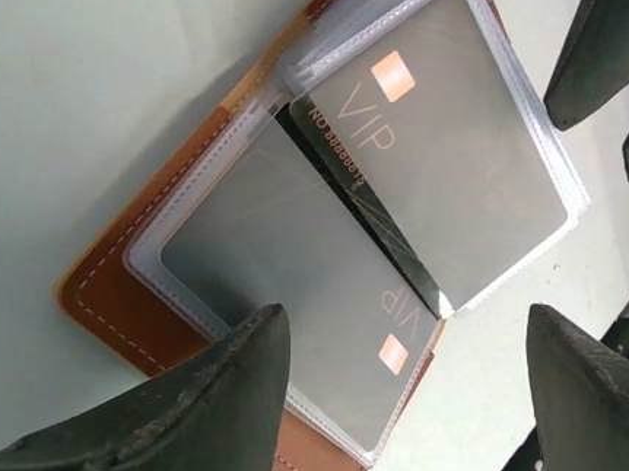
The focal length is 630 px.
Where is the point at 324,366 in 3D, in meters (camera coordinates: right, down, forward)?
(0.003, 0.034, 0.165)

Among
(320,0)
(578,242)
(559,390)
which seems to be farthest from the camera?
(578,242)

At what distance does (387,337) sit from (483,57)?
0.083 meters

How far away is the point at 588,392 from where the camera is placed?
3.58 inches

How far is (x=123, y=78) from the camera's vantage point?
5.70 inches

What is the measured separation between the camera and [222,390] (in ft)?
0.328

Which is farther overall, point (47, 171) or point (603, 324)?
point (603, 324)

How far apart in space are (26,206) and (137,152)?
0.085 ft

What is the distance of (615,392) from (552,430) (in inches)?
1.33

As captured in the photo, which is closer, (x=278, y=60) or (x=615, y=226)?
(x=278, y=60)

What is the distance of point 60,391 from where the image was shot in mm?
134

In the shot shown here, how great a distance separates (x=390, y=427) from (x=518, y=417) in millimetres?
94

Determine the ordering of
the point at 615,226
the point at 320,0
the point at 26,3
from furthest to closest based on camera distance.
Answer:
the point at 615,226
the point at 320,0
the point at 26,3

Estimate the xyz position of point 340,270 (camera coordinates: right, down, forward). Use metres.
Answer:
(0.008, 0.009, 0.168)

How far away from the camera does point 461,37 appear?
16.2cm

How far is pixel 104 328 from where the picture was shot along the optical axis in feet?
0.449

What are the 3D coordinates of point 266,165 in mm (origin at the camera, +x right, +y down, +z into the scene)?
(-11, -17, 156)

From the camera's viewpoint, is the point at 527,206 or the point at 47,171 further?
the point at 527,206

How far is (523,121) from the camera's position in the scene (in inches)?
6.90

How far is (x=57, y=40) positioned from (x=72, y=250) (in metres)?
0.043

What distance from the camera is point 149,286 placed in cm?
14.0

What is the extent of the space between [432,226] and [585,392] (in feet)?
0.294

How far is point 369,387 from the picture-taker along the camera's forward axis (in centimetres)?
17.6
